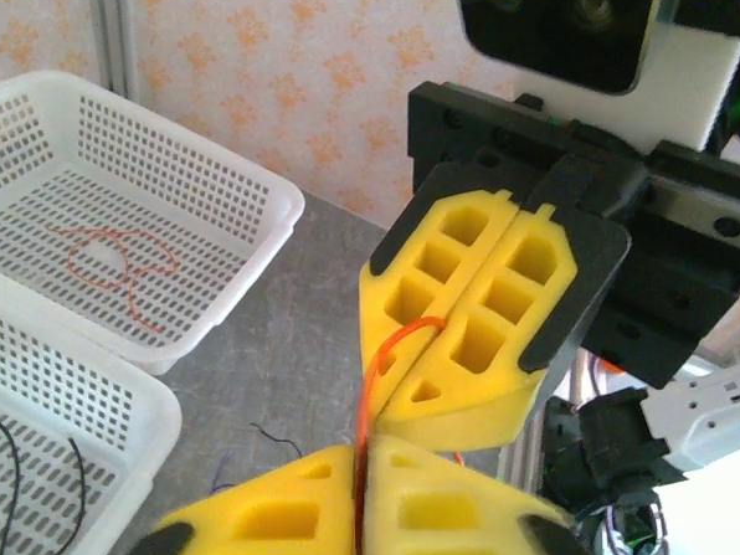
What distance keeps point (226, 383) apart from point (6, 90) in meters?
0.391

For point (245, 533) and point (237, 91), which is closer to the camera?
point (245, 533)

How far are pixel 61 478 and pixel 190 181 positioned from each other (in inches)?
13.12

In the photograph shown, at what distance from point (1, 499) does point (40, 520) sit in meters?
0.034

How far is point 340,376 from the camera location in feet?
1.732

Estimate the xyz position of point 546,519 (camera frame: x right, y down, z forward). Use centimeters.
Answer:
(2.3, 3.1, 6.2)

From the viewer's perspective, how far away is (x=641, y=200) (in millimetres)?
124

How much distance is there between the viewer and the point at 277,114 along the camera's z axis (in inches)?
28.07

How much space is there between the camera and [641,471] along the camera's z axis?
41.2 cm

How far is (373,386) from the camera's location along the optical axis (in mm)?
110

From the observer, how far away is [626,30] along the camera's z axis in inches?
3.74

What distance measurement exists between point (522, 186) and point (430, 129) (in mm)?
37

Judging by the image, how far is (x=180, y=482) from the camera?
0.414 metres

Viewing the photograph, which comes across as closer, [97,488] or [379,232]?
[97,488]

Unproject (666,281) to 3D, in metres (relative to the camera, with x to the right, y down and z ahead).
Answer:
(0.079, 0.001, 0.131)

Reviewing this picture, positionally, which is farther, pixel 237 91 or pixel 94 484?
pixel 237 91

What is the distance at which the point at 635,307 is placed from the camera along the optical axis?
14.3cm

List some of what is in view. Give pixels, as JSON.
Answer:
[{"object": "orange cable", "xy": [364, 411]}]
